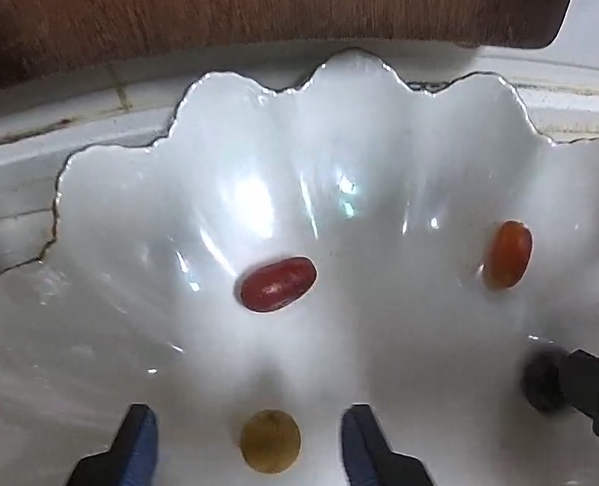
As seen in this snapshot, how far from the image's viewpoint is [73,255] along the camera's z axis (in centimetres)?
15.4

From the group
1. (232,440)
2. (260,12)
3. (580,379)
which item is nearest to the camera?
(580,379)

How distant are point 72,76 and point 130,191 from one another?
2.87 inches

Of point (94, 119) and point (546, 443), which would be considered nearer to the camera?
point (546, 443)

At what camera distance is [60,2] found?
127 mm

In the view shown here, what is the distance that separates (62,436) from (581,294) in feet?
0.723

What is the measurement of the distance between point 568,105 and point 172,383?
25.1 centimetres

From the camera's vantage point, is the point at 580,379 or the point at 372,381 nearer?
the point at 580,379

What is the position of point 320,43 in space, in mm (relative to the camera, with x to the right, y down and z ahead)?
(11, -88, 194)

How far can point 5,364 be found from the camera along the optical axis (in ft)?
0.418

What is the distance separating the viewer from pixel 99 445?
146mm

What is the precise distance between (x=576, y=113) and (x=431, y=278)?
0.139 meters

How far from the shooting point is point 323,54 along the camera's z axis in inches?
7.79

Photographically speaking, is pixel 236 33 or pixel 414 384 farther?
pixel 414 384

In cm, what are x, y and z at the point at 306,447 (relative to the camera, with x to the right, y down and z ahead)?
(0.4, 7.8, 16.8)

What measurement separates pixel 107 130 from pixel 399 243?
14.8cm

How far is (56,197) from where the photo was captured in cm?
15.2

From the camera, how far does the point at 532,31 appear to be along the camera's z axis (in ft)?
0.514

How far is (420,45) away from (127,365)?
0.621 ft

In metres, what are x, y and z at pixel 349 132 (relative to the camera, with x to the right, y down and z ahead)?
(0.022, -0.049, 0.202)

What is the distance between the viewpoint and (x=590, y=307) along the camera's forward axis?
0.181m

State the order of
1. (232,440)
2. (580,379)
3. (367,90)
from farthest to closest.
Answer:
1. (367,90)
2. (232,440)
3. (580,379)

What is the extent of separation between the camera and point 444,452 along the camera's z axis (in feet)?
0.546
